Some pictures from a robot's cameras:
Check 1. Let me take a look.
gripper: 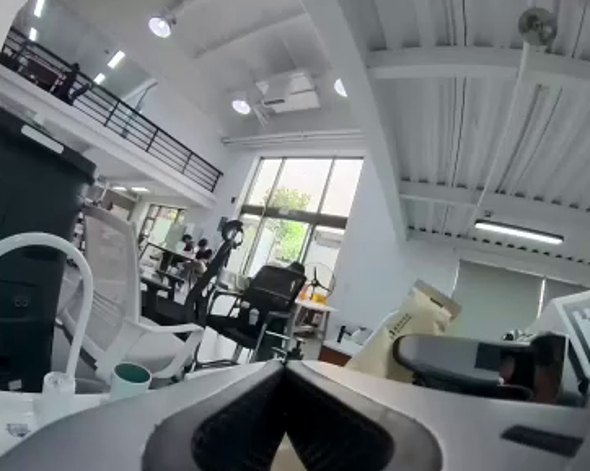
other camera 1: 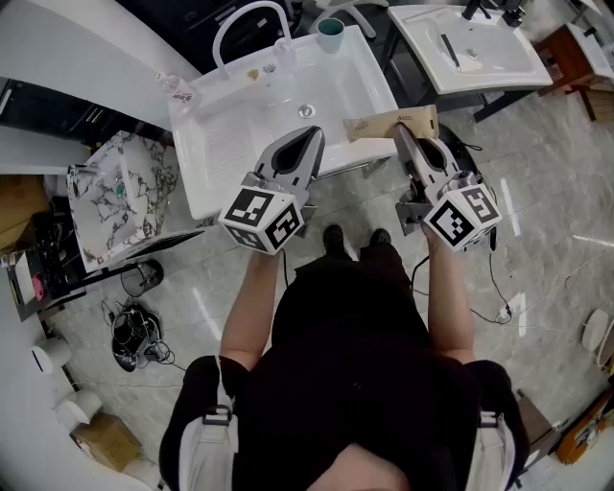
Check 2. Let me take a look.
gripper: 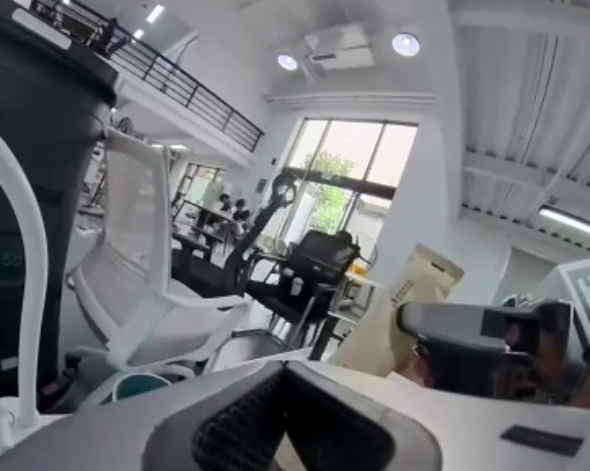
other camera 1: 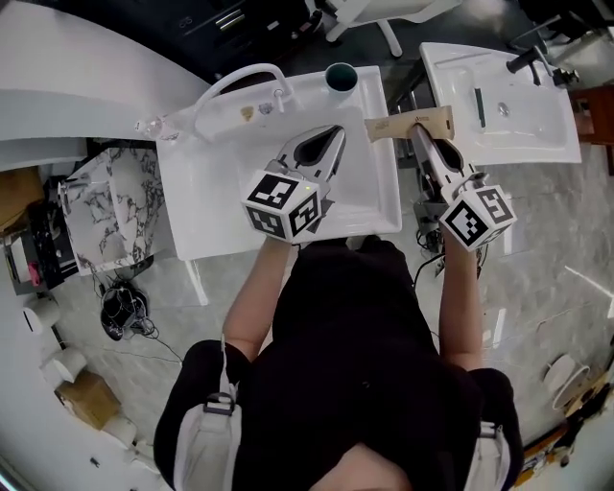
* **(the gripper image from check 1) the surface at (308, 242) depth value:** 17 feet
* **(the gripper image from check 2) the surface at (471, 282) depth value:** 11 feet
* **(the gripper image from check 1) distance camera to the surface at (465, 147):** 7 feet
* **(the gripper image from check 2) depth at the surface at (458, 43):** 4 feet
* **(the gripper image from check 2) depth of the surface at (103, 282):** 2 feet
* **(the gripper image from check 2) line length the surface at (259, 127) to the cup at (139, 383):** 22 feet
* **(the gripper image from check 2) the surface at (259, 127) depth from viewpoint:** 21 feet
